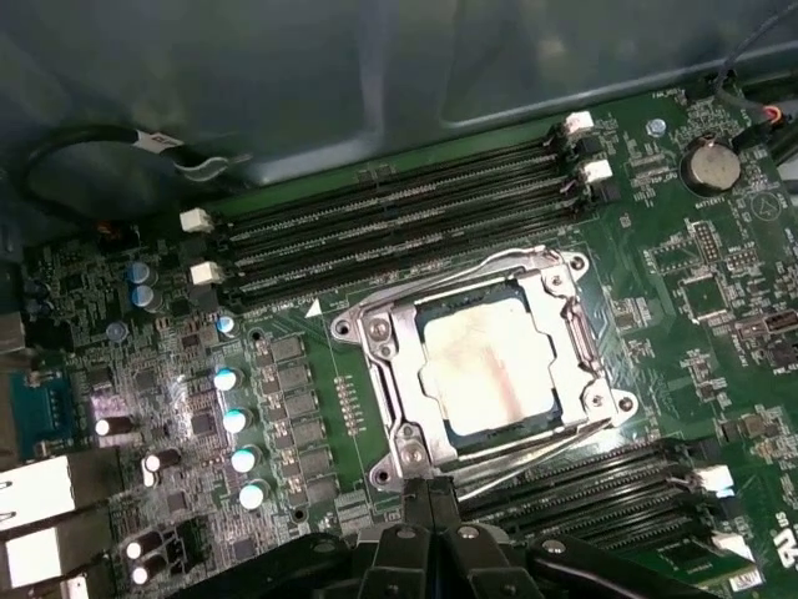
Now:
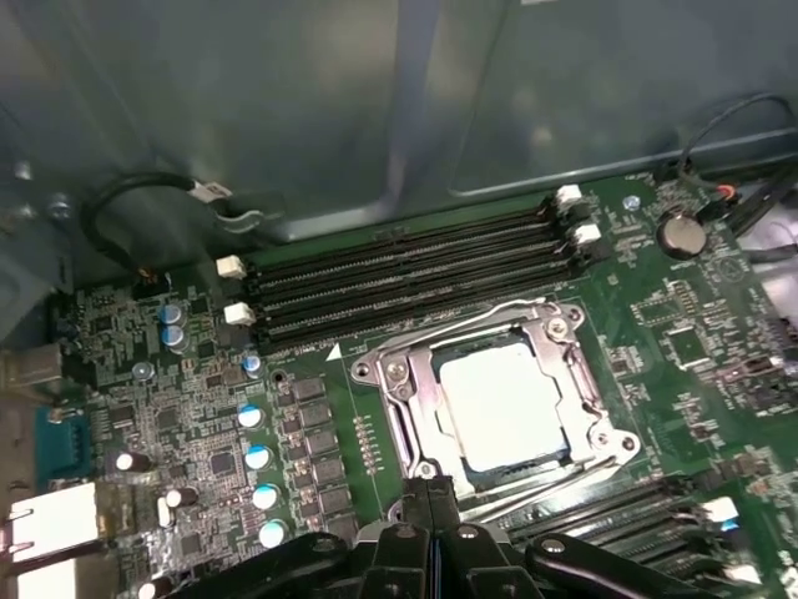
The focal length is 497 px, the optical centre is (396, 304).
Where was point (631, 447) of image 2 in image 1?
[628, 407]
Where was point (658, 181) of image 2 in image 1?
[691, 99]
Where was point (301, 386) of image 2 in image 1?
[278, 347]
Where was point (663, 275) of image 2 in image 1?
[685, 214]
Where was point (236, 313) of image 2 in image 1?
[203, 274]
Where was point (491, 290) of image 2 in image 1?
[486, 236]
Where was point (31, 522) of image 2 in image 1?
[11, 493]
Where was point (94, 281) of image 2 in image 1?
[57, 237]
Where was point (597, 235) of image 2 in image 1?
[609, 173]
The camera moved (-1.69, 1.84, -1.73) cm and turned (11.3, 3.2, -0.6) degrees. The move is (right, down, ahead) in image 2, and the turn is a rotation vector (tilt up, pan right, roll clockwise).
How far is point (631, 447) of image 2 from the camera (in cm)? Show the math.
In image 1: (628, 407)
Lens distortion: small
With the camera's turn undone = (628, 407) rotated by (-11.3, -3.2, 0.6) degrees = (607, 513)
Parallax in y = 513 − 447 = 66 px
Pixels from centre = 513 − 304 = 209 px
Depth = (focal length × move down − pixels from centre × move ahead) ÷ parallax = (497 × 1.84 − 209 × (-1.73)) ÷ 66 = (914.48 − (-361.57)) ÷ 66 = 1276.05 ÷ 66 = 19.3 cm
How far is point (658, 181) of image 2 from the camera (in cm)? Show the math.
In image 1: (691, 99)
Lens distortion: small
With the camera's turn undone = (691, 99) rotated by (-11.3, -3.2, 0.6) degrees = (641, 213)
Parallax in y = 213 − 181 = 32 px
Pixels from centre = 213 − 304 = -91 px
Depth = (focal length × move down − pixels from centre × move ahead) ÷ parallax = (497 × 1.84 − (-91) × (-1.73)) ÷ 32 = (914.48 − 157.43) ÷ 32 = 757.05 ÷ 32 = 23.7 cm
